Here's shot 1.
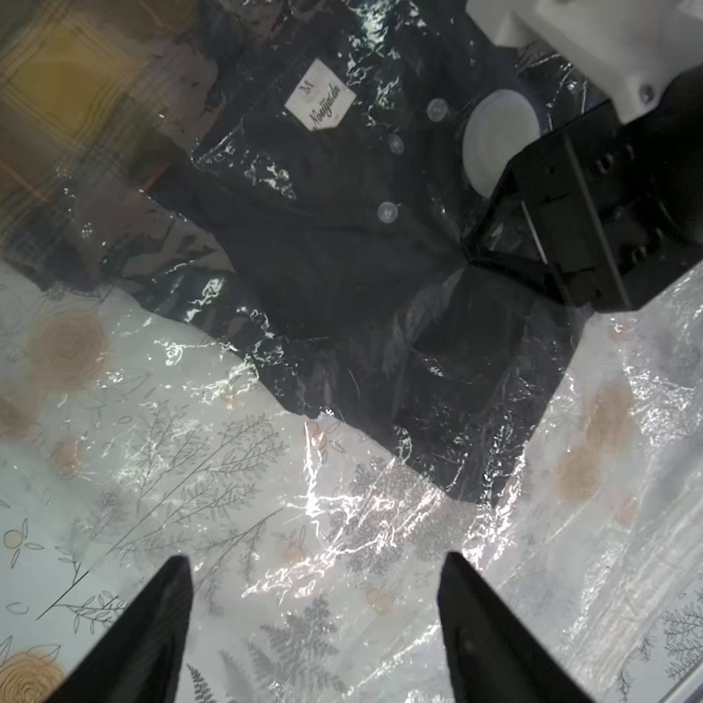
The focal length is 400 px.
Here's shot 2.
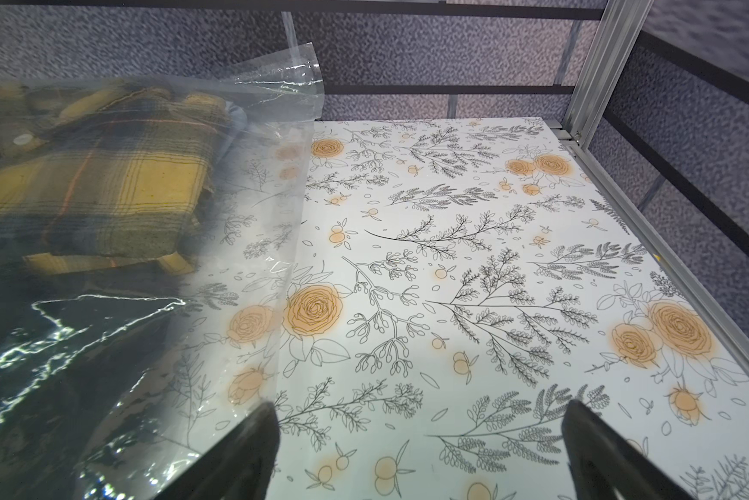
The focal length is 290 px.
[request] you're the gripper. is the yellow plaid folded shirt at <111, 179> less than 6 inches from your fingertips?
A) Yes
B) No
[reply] B)
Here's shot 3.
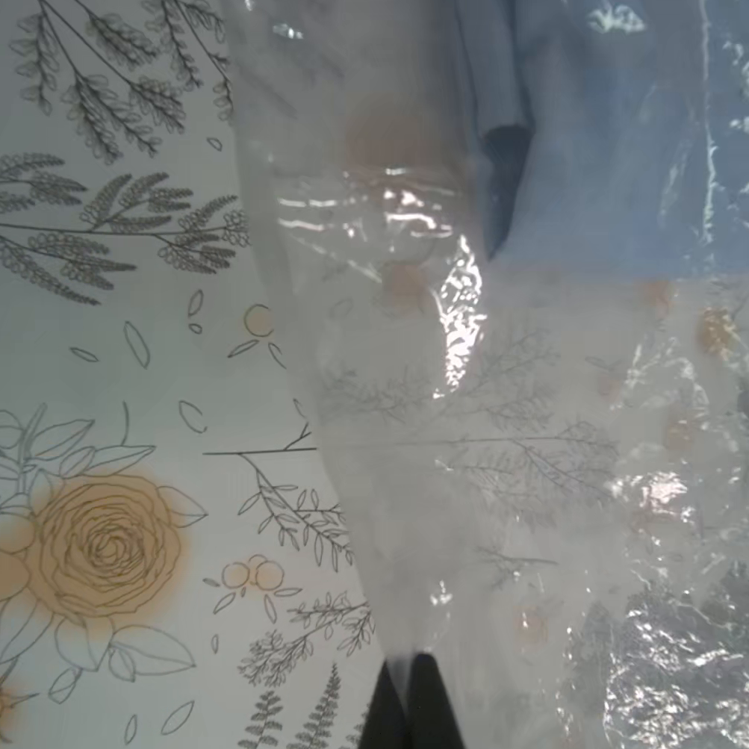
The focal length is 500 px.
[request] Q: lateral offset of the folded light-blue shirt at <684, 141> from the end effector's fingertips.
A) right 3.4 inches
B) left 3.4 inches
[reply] A)
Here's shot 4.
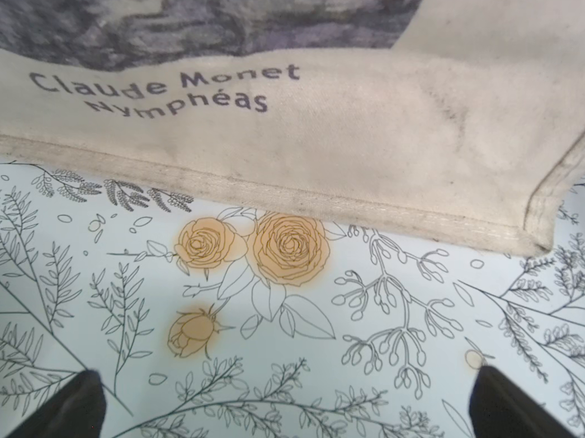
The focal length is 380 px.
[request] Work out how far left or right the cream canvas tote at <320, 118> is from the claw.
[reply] Right 0.6 inches.
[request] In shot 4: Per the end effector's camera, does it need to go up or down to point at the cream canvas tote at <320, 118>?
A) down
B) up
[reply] B)
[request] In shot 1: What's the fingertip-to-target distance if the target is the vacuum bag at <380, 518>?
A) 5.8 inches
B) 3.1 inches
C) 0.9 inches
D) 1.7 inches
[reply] A)
